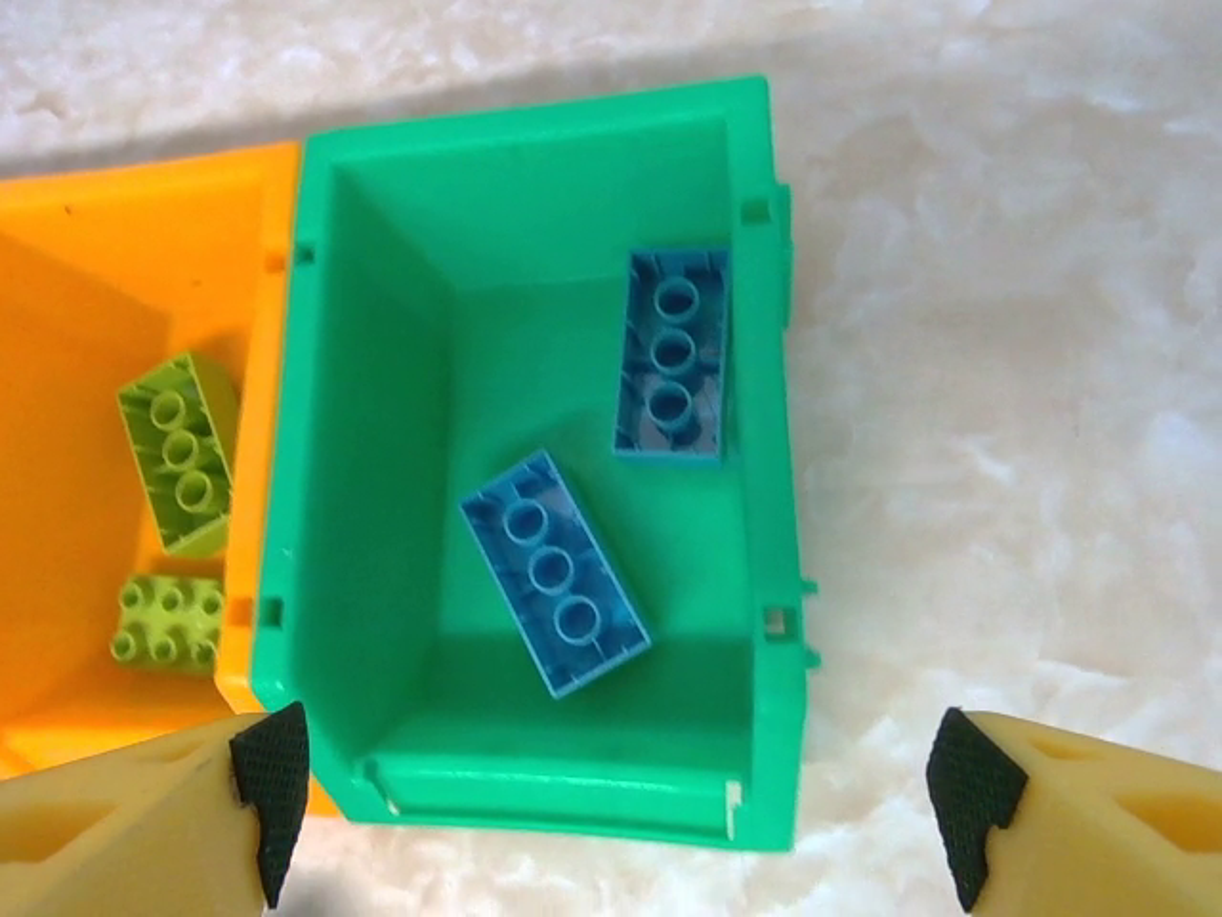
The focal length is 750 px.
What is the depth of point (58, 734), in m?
0.217
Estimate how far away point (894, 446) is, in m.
0.226
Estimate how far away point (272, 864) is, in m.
0.086
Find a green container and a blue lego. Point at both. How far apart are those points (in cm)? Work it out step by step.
Green container: at (461, 287), depth ≈ 26.1 cm
Blue lego: at (569, 606), depth ≈ 21.3 cm
Difference in the image plane ≈ 11.0 cm
Depth difference = 26.1 - 21.3 = 4.8 cm
Distance = √(difference in the image plane² + depth difference²) = √(11.0² + 4.8²) = 12.0 cm
